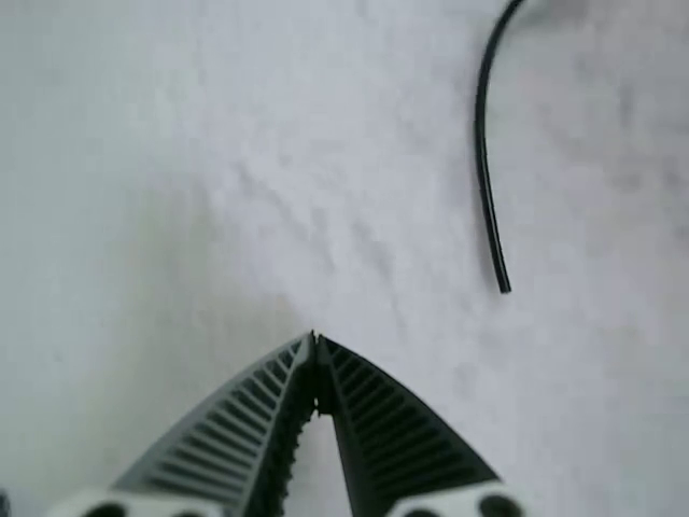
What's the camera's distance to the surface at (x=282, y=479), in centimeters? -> 9.3 centimeters
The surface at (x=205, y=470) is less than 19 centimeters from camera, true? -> yes
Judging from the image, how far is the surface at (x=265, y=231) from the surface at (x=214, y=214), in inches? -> 0.8 inches
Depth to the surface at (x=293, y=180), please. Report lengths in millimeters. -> 159 millimeters
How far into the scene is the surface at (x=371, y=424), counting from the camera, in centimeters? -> 9.7 centimeters
